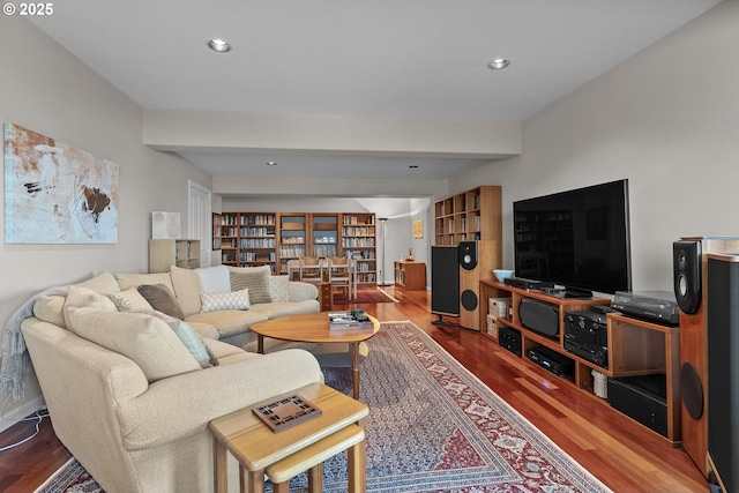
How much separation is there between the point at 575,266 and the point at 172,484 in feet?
10.0

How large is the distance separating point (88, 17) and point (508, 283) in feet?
13.2

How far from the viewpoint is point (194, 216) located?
533 centimetres

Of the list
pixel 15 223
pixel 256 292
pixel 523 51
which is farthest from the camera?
pixel 256 292

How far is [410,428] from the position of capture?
2.04m

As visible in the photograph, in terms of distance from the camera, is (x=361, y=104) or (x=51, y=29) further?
(x=361, y=104)

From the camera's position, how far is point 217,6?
2.03 m

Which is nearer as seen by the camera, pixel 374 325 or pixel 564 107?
pixel 374 325

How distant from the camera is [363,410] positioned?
1.23 m

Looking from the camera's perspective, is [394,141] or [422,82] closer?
[422,82]

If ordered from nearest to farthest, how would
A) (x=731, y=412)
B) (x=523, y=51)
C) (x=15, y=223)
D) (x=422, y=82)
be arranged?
(x=731, y=412), (x=15, y=223), (x=523, y=51), (x=422, y=82)

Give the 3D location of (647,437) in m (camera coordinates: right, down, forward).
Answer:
(1.58, 1.08, 1.94)

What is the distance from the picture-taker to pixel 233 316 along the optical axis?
10.5 feet

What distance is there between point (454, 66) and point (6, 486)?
368 cm

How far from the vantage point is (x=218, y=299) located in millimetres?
3539

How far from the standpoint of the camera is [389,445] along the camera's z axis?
188 cm

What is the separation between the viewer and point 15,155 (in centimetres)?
209

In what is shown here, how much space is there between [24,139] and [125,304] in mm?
1195

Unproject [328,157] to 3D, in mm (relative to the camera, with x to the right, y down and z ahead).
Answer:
(-611, -1325, 5090)

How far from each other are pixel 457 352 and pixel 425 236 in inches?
185

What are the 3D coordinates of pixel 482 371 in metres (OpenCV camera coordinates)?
(0.98, 1.08, 2.97)

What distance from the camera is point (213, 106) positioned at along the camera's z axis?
3541mm

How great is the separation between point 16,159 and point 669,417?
408 cm
